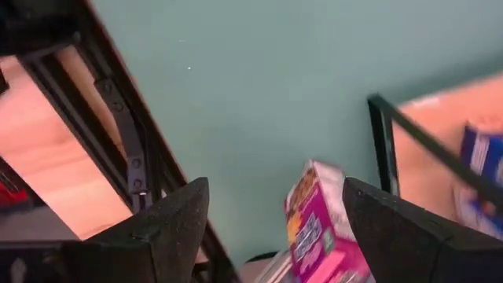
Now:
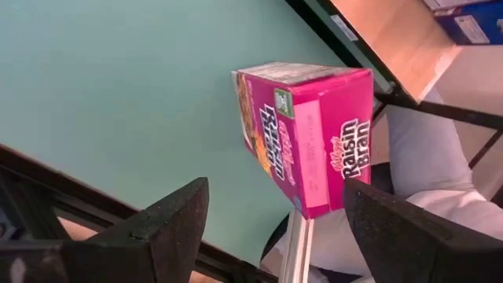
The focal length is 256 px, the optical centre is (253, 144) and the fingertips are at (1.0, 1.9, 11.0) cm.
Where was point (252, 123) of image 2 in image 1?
[299, 206]
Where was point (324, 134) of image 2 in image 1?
[334, 274]
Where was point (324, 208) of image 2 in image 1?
out of view
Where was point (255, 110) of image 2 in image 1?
[308, 207]
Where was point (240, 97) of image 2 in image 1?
[303, 180]
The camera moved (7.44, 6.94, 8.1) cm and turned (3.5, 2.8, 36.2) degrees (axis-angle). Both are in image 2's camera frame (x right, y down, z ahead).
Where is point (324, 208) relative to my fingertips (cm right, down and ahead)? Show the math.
Match in image 1: out of view, so can't triangulate
Estimated depth ~ 13.1 cm
Right of the camera = (x - centre x) * depth / focal length = (324 - 253) * 13.1 / 256 = 3.6 cm
Down from the camera = (y - centre y) * depth / focal length = (208 - 144) * 13.1 / 256 = 3.3 cm
Offset = (right, down, depth) - fingertips = (3.6, 3.3, 13.1) - (1.0, 1.9, 11.0) = (2.6, 1.4, 2.1) cm
Between the fingers? no
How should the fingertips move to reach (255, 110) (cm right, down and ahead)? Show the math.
Match in image 1: (308, 207)
Lens distortion: small
Without the rotation = (308, 207) rotated by (-3.5, -2.8, -36.2) degrees = (328, 181)
Parallax in x = 328 - 255 = 73 px
Pixels from centre = 328 - 253 = 75 px
Depth = (focal length * move right - pixels from centre * move ahead) / parallax = (256 * 7.44 - 75 * 8.1) / 73 = (1904.64 - 607.5) / 73 = 1297.14 / 73 = 17.8 cm
Right of the camera = (x - centre x) * depth / focal length = (255 - 253) * 17.8 / 256 = 0.1 cm
Down from the camera = (y - centre y) * depth / focal length = (110 - 144) * 17.8 / 256 = -2.4 cm
Offset = (right, down, depth) - fingertips = (0.1, -2.4, 17.8) - (1.0, 1.9, 11.0) = (-0.9, -4.3, 6.8) cm
Between the fingers? no
